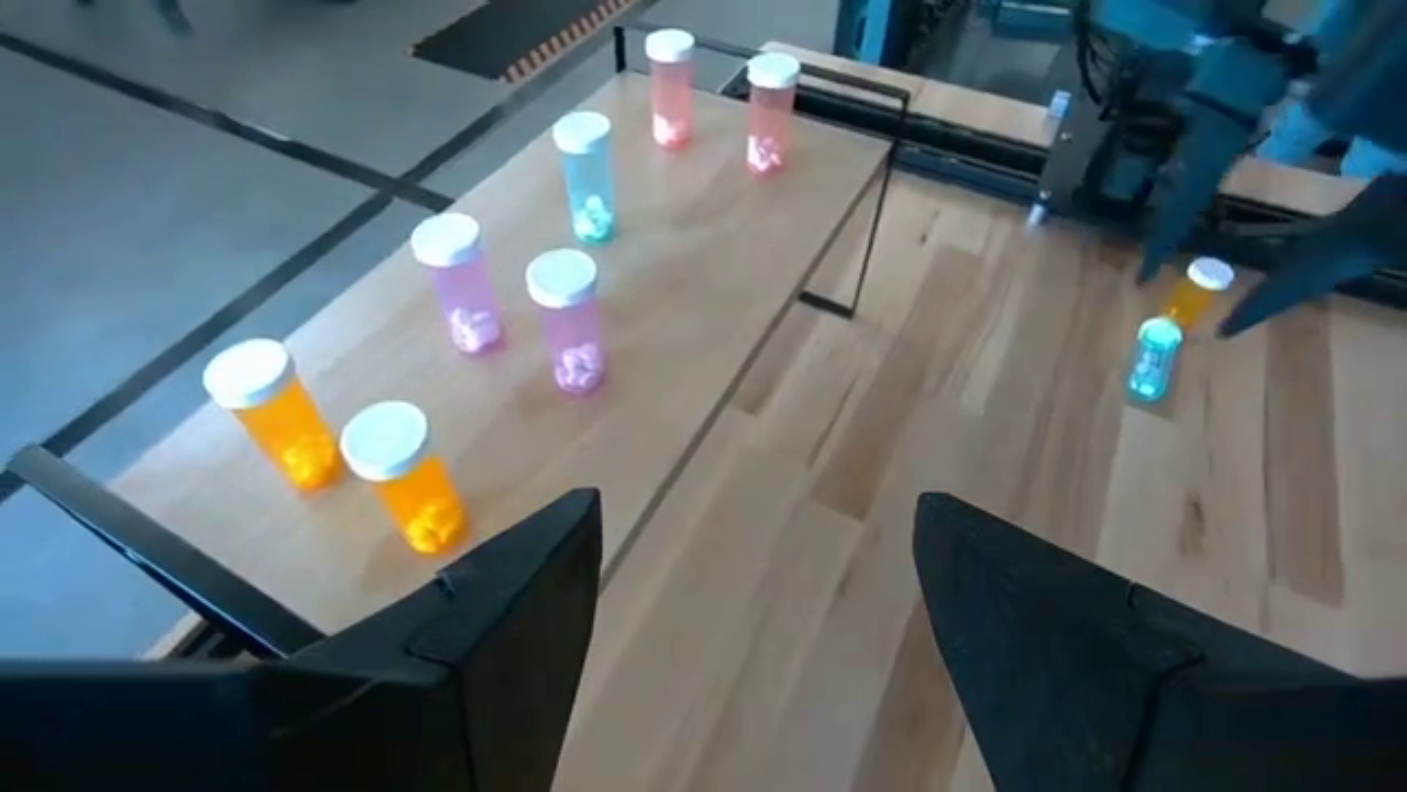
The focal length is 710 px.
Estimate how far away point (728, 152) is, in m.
0.427
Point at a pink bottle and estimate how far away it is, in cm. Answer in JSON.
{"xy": [563, 267], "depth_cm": 27.5}
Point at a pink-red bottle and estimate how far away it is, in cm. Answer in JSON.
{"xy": [447, 240], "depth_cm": 28.5}
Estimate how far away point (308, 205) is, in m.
2.042
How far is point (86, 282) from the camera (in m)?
1.824
